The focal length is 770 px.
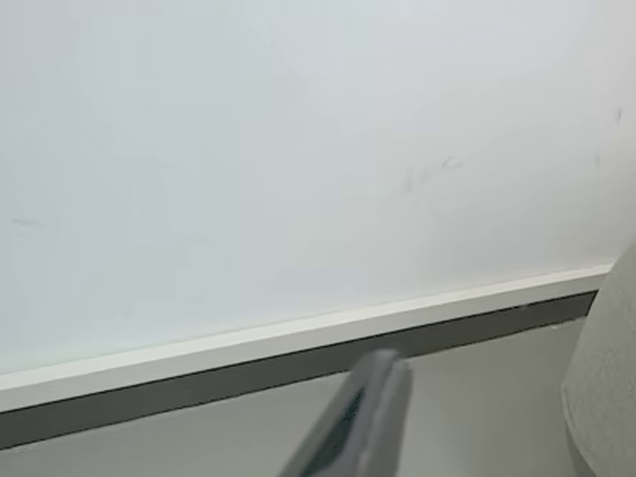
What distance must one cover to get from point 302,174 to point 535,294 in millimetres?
309

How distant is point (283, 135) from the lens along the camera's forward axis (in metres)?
0.599

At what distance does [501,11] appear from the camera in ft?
1.967

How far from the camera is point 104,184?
1.893 ft

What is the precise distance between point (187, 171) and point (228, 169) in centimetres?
2.8

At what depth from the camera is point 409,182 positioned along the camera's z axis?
2.174 ft

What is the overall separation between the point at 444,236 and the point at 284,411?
0.213m

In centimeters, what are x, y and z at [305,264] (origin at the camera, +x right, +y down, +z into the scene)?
(-0.9, 2.2, 67.6)

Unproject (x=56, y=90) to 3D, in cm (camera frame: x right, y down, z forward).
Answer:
(-15.1, -8.7, 53.2)

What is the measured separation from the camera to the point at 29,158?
55.0cm

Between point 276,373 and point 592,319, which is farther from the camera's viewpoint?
point 276,373

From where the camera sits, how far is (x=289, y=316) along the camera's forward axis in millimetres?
702

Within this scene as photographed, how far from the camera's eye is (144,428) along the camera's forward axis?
69.4 cm

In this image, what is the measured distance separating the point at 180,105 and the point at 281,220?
122 mm

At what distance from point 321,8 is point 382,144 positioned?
0.394 feet

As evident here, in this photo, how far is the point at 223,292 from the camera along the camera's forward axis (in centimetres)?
66.2

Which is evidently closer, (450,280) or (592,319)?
(592,319)

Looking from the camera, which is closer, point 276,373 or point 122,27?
point 122,27

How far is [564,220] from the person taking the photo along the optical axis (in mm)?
760

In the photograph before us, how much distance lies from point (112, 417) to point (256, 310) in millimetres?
144

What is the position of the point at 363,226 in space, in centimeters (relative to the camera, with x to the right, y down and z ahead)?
(3.9, -1.1, 67.3)
